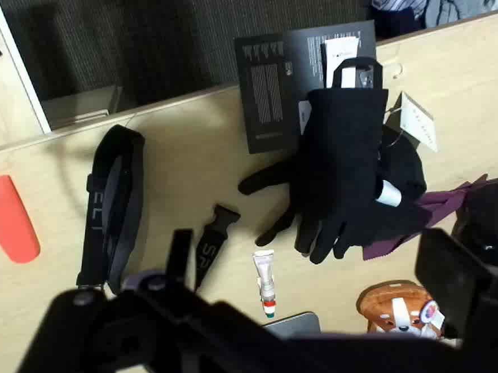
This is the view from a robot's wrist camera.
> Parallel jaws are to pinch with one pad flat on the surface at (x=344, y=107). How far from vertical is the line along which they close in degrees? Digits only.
16
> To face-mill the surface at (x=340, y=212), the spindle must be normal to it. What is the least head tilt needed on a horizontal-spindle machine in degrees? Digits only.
63
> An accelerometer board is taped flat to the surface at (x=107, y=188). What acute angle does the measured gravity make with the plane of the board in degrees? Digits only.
62
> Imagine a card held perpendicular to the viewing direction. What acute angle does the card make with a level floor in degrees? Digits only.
27
